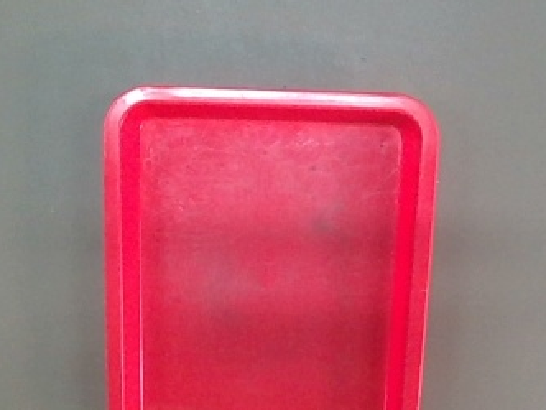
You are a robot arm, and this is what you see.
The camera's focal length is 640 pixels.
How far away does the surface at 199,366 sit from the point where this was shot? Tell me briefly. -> The camera is separated from the surface at 199,366 by 21.8 in.
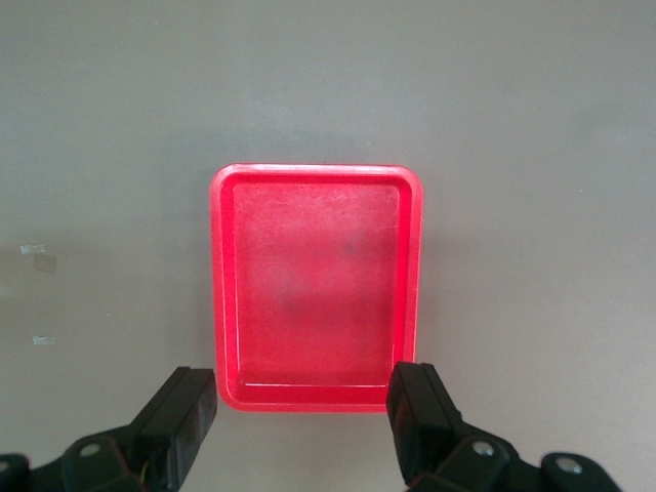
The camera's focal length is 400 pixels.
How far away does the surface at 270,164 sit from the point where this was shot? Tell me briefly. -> The camera is separated from the surface at 270,164 by 19.5 in.
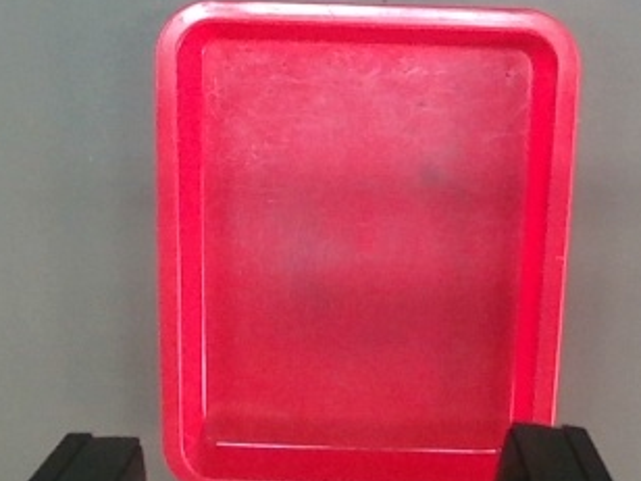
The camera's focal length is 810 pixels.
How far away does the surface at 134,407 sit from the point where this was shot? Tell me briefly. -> The camera is separated from the surface at 134,407 by 23.2 in.
